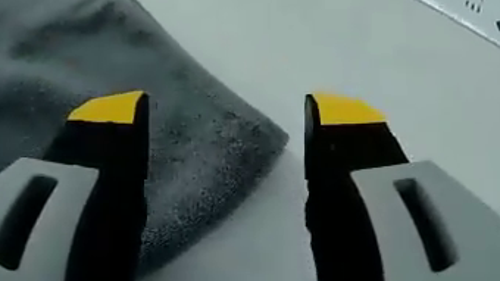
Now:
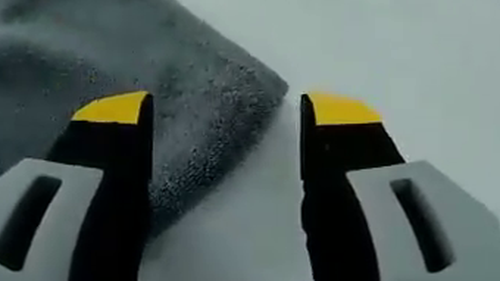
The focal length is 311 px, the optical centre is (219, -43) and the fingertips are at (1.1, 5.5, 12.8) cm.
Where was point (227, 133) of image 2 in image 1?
[233, 179]
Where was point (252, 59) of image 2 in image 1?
[257, 113]
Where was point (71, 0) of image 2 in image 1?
[80, 41]
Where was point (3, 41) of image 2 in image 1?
[13, 77]
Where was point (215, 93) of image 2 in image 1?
[222, 143]
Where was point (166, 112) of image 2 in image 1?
[176, 156]
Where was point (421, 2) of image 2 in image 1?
[417, 53]
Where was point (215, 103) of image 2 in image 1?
[222, 152]
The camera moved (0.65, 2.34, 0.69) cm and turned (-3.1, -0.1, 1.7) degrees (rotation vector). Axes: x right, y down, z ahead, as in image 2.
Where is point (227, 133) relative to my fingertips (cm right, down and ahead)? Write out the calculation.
Same point in image 1: (233, 179)
Lens distortion: too large to triangulate
Estimated depth ≈ 13.4 cm
Right of the camera ≈ 0.4 cm
Down from the camera ≈ 8.5 cm
Offset = (right, down, depth) - fingertips = (0.4, 8.5, 13.4) - (1.1, 5.5, 12.8) = (-0.7, 3.0, 0.6) cm
Between the fingers? no
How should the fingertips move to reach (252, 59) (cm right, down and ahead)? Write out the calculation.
Same point in image 1: (257, 113)
Lens distortion: too large to triangulate
Estimated depth ≈ 15.8 cm
Right of the camera ≈ 1.8 cm
Down from the camera ≈ 5.4 cm
Offset = (right, down, depth) - fingertips = (1.8, 5.4, 15.8) - (1.1, 5.5, 12.8) = (0.7, -0.1, 3.0) cm
Between the fingers? no
